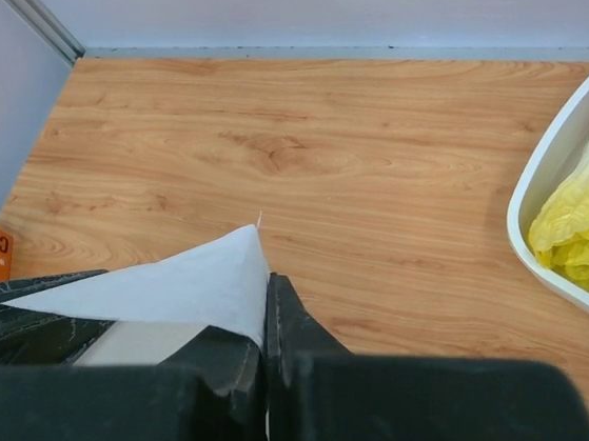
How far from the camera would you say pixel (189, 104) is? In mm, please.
654 mm
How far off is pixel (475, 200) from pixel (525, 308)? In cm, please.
11.9 cm
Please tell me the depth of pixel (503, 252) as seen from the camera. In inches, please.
17.9 in
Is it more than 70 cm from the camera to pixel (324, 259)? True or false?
False
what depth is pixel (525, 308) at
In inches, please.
16.9 in
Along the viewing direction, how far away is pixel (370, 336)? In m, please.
0.455 m
